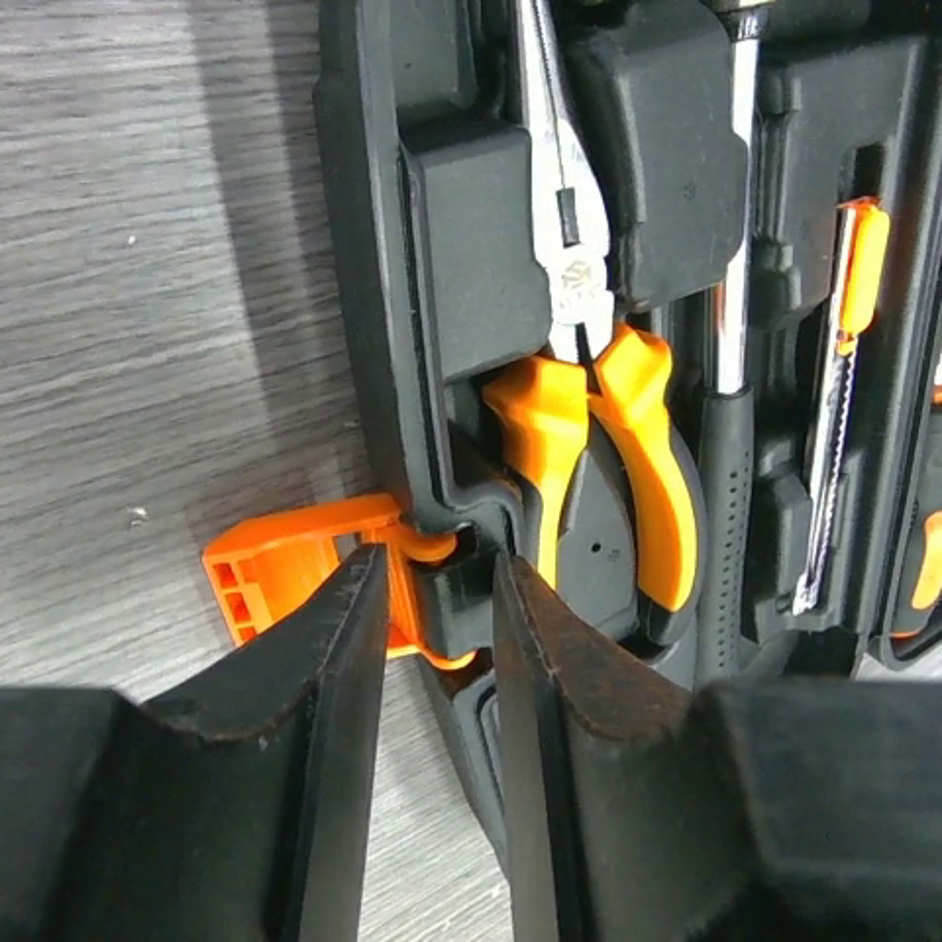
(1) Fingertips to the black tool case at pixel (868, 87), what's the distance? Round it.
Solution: 13 centimeters
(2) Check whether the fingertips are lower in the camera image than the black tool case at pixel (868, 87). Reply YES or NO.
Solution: YES
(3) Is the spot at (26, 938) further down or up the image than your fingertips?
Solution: down
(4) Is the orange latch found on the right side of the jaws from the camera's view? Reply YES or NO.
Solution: NO
